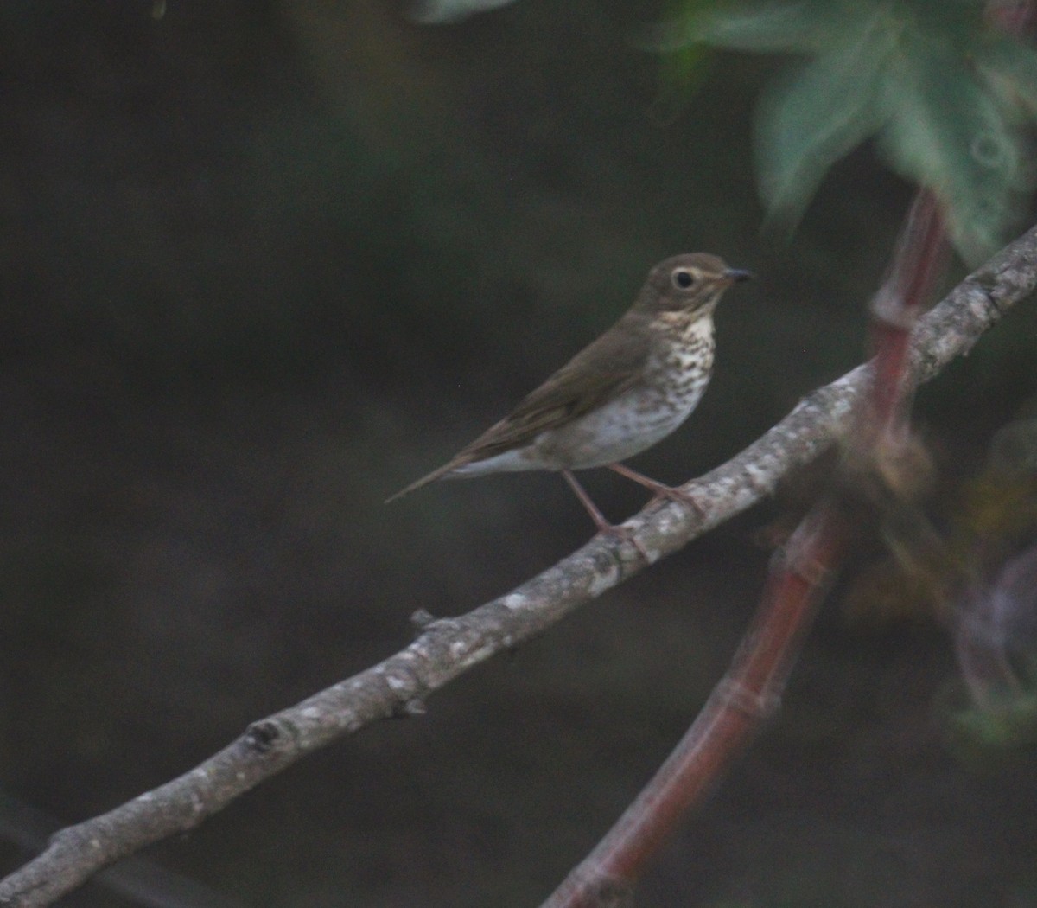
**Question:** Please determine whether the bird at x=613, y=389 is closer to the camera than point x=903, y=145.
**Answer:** No

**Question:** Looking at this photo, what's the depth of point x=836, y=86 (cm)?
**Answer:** 43 centimetres

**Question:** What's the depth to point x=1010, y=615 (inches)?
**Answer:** 18 inches

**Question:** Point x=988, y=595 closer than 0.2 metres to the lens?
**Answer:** No

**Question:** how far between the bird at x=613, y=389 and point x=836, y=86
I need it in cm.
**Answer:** 48 centimetres

